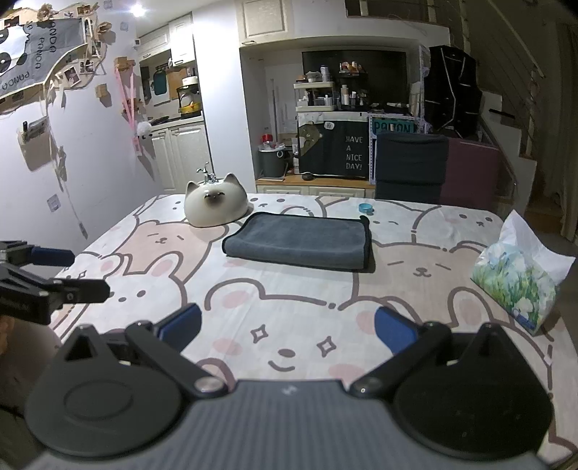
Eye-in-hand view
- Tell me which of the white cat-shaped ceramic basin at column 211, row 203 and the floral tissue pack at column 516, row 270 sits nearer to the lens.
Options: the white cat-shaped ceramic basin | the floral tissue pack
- the floral tissue pack
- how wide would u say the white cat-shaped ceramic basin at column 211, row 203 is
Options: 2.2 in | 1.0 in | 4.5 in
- 4.5 in
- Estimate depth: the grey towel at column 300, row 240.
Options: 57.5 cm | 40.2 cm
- 57.5 cm
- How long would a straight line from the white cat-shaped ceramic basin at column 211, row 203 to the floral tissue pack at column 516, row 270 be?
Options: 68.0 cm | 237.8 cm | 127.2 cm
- 68.0 cm
